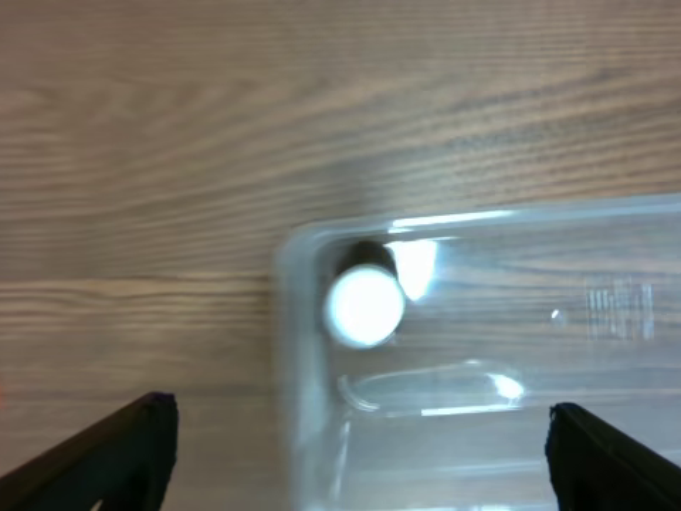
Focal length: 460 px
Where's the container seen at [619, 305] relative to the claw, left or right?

right

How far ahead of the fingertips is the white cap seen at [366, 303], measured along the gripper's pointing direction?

about 0.082 metres

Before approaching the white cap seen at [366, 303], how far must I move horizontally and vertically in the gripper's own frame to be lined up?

0.003 metres right / 0.022 metres down

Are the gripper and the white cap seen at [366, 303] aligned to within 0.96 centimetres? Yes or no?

no

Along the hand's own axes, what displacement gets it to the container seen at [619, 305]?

0.166 metres right / 0.085 metres down / 0.180 metres forward

